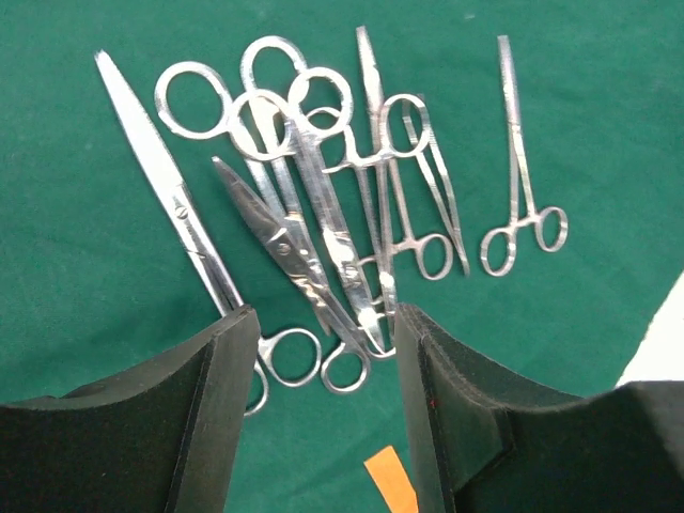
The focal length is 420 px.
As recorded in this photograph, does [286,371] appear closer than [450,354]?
No

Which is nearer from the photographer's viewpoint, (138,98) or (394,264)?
(138,98)

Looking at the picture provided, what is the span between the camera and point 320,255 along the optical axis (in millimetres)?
199

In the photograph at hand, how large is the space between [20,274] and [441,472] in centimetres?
16.0

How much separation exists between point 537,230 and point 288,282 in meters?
0.155

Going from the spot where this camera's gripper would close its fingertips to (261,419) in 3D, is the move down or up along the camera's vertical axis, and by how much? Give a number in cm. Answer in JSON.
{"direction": "down", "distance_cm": 5.9}

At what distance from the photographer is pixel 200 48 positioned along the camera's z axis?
0.159 meters

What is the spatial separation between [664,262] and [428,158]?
231 millimetres

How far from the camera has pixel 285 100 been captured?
17.6cm

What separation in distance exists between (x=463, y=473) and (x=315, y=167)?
0.474ft

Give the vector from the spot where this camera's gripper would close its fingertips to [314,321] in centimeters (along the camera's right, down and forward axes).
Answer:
(-0.8, 1.1, 5.7)

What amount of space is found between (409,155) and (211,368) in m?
0.145

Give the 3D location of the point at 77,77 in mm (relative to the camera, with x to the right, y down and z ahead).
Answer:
(-94, -65, 146)

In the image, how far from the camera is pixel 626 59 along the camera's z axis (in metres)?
0.251

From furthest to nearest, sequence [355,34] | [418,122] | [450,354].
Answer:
[418,122] → [355,34] → [450,354]

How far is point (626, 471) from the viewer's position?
3.4cm

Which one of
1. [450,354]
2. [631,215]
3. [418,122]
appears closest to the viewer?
[450,354]

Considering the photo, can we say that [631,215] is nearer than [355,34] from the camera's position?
No

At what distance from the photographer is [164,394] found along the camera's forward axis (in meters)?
0.073

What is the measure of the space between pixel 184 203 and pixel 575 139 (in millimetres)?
223

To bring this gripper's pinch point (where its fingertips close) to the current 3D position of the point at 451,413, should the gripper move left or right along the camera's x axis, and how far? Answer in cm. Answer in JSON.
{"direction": "right", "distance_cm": 2.6}

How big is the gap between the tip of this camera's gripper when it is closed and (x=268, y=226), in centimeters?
5.4

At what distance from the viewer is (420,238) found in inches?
8.63

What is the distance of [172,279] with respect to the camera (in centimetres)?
17.4

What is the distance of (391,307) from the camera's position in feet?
0.719

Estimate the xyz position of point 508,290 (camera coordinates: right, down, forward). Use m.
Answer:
(0.099, 0.017, 0.254)

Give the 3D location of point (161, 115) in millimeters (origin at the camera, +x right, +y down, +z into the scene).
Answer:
(-70, -56, 158)
